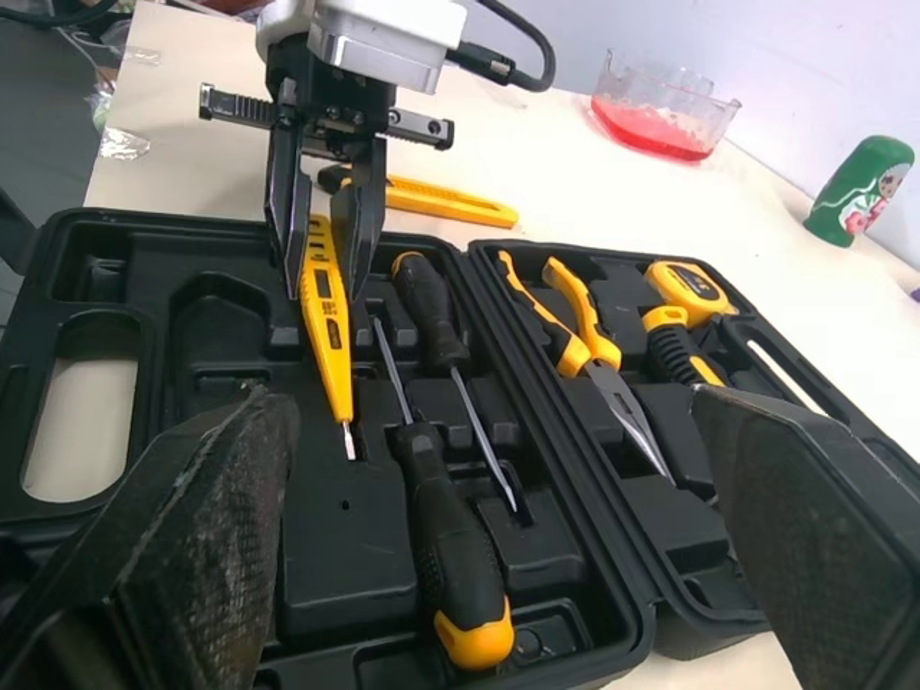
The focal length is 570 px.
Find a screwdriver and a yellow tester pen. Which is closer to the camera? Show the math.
Screwdriver: pixel (420, 283), depth ≈ 27.8 cm
Yellow tester pen: pixel (324, 301), depth ≈ 23.6 cm
Comparison: 23.6 < 27.8
Closer: yellow tester pen
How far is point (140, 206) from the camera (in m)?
0.306
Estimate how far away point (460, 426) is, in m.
0.224
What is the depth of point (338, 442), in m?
0.201
